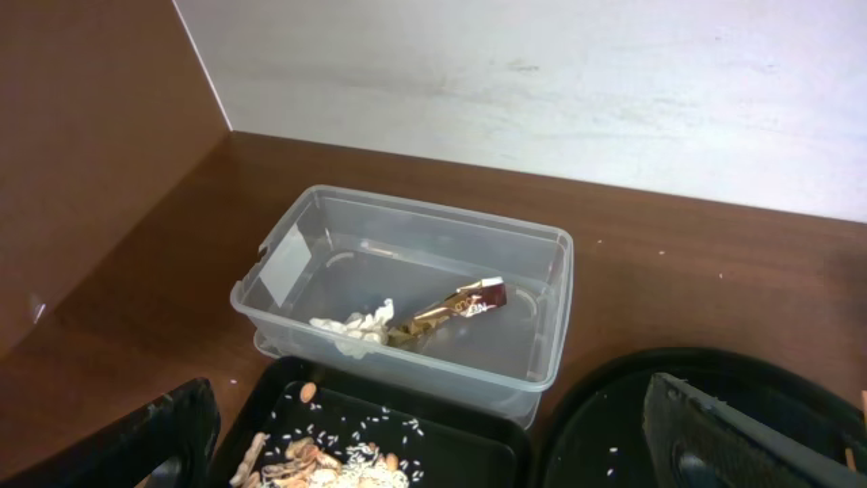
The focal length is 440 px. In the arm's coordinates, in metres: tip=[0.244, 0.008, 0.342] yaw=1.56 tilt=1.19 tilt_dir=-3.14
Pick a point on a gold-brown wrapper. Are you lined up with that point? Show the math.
Gold-brown wrapper: pixel (480, 297)
Spot straight below the gripper: below the picture
Gap right in the picture ≈ 0.041 m
Gap up in the picture ≈ 0.253 m
Picture right, in the arm's axes = (cos(yaw), sin(yaw)) = (cos(1.56), sin(1.56)) = (0.011, 1.000)
Picture up, in the arm's axes = (-sin(yaw), cos(yaw)) = (-1.000, 0.011)
Move = gap right × picture right + gap up × picture up = 0.041 × (0.011, 1.000) + 0.253 × (-1.000, 0.011) = (-0.253, 0.044) m
Target = tip + move = (0.244, 0.008) + (-0.253, 0.044) = (-0.009, 0.052) m
Distance to move = √((-0.253)² + 0.044²) = 0.257 m
Lined up (within 0.02 m)? 0.257 ≥ 0.02, so no
